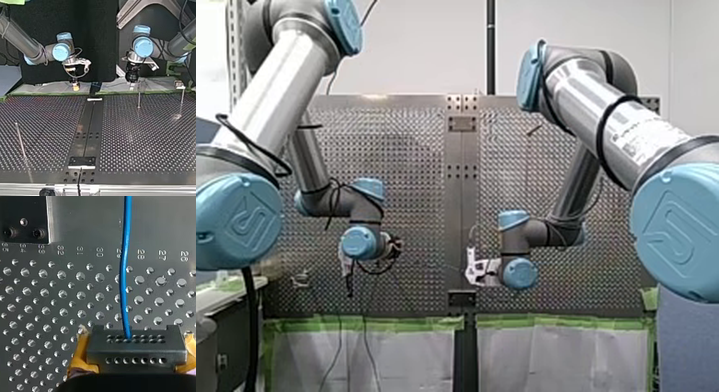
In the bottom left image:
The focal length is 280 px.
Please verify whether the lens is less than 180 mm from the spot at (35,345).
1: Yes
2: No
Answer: 2
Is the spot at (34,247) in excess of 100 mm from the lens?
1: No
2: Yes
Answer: 2
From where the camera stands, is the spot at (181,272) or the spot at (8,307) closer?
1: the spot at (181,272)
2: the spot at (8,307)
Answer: 1
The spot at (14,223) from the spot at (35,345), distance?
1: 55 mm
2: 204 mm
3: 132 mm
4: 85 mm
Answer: 3
